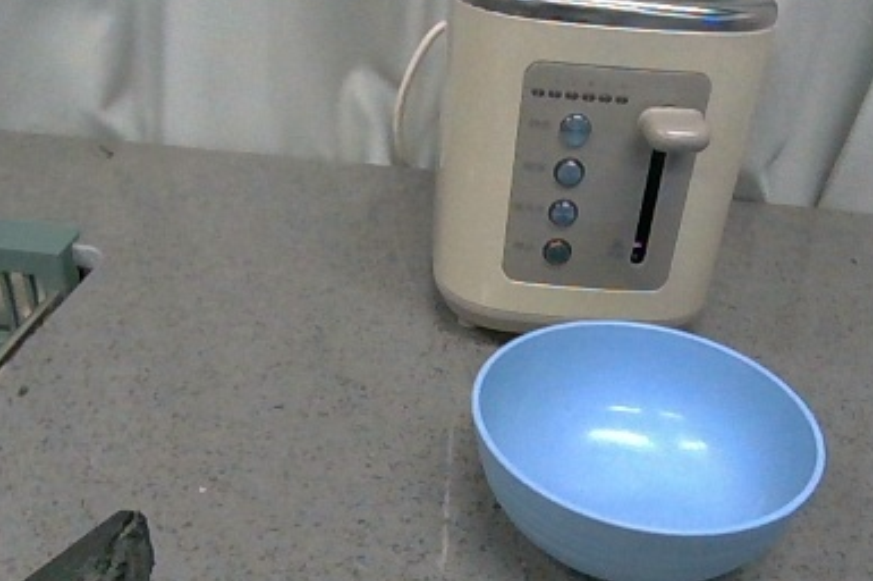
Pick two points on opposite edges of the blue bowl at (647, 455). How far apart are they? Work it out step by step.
Actual size ≈ 13.1 cm
Opposite edges: (481, 455), (824, 455)
Apparent size = 824 - 481 = 343 px
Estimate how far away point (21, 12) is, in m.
0.684
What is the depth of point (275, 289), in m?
0.547
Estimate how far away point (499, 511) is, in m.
0.390
